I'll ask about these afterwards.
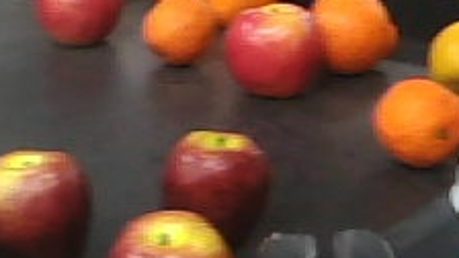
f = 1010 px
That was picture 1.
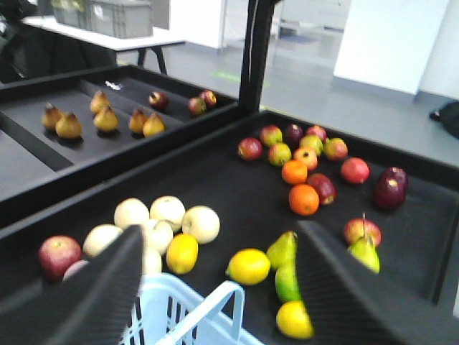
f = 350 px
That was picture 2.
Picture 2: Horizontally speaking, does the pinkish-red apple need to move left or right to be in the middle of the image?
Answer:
right
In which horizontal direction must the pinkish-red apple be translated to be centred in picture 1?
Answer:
right
